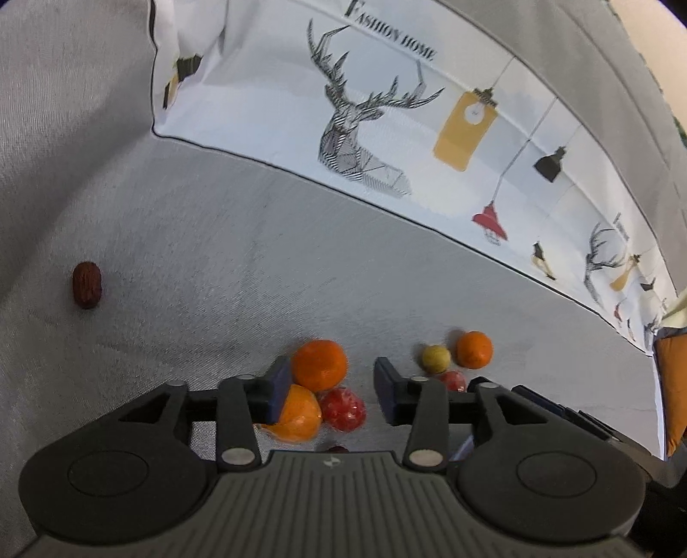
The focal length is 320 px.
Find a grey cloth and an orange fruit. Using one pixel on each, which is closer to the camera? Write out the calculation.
Grey cloth: pixel (227, 260), depth ≈ 23.6 cm
Orange fruit: pixel (320, 363), depth ≈ 20.3 cm
Comparison: 20.3 < 23.6
Answer: orange fruit
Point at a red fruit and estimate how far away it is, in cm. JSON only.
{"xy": [344, 413], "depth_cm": 20.1}
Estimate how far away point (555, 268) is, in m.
0.497
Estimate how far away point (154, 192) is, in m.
0.231
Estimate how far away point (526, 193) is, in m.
0.448
